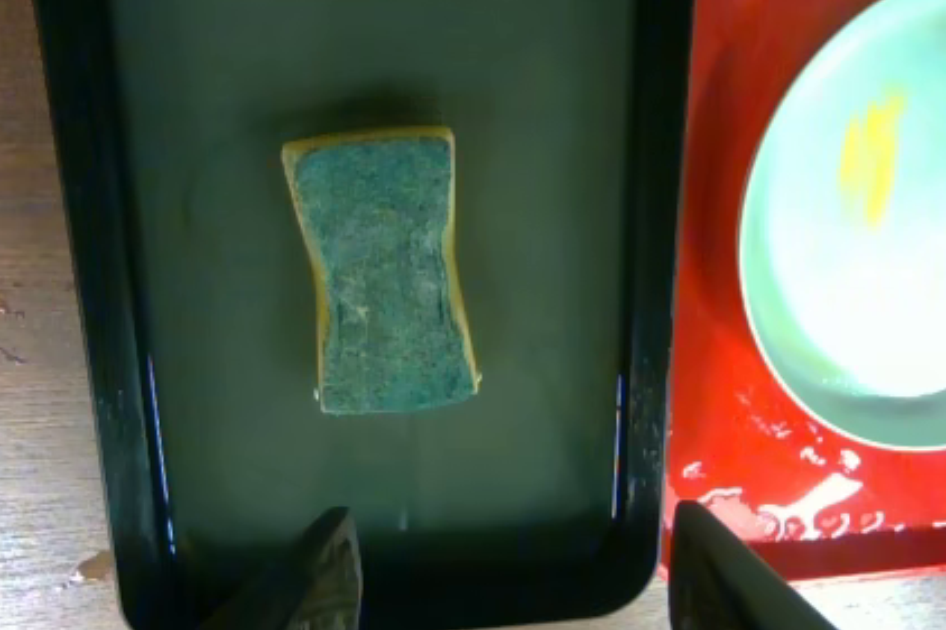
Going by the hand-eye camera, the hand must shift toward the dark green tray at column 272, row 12 up.
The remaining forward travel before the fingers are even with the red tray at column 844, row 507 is 7 in.
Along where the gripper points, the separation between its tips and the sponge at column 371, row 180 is 6 in.
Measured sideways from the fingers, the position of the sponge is 2 in left.
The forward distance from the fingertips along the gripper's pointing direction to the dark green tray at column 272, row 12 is 7 in.
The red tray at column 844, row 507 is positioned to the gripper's right.
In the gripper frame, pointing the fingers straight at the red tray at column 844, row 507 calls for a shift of 6 in right and 6 in down.
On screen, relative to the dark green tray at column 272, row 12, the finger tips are lower.
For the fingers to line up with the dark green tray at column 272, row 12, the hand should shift 3 in left.
